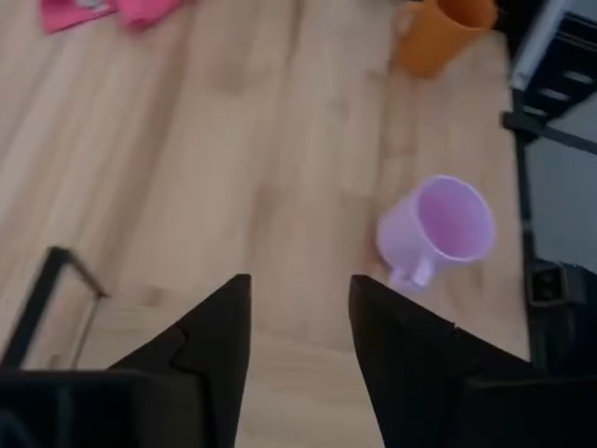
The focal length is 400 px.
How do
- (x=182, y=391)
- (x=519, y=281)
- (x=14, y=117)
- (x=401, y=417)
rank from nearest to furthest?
(x=182, y=391)
(x=401, y=417)
(x=14, y=117)
(x=519, y=281)

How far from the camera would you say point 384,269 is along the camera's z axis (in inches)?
17.88

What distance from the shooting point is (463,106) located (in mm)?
585

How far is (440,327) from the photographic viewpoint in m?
0.076

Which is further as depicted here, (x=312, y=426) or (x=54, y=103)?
(x=54, y=103)

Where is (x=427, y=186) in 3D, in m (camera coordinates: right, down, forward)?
(0.124, -0.037, 0.402)

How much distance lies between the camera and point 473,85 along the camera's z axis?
607mm

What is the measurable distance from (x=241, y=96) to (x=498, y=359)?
46.3 cm

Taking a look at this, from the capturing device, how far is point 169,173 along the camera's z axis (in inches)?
16.51

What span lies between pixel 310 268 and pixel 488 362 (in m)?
0.366

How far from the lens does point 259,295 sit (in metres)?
0.401

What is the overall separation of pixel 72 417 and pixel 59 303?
14.60 inches

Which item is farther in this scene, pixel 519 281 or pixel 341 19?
pixel 341 19

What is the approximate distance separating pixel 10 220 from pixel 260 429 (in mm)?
295

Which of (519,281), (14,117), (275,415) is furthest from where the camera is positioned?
(519,281)

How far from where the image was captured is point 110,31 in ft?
1.511

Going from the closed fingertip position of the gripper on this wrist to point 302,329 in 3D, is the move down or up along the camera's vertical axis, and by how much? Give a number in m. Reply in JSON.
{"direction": "down", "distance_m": 0.085}

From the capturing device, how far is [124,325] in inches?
12.40

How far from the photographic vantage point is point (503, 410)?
0.050m

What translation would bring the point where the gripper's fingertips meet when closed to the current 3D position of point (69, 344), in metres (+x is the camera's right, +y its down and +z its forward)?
(-0.202, 0.085, 0.225)

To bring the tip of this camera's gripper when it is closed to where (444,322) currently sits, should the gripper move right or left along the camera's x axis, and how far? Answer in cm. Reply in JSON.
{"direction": "right", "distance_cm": 2.6}

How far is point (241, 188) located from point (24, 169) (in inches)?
8.57

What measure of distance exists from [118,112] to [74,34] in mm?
117

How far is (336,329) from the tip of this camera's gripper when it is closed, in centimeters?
31.6

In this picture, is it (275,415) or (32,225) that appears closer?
(275,415)

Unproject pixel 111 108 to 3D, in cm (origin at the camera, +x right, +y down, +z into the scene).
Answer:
(-20.5, -12.6, 42.6)

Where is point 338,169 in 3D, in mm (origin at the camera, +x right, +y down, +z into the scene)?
(47, -64, 484)
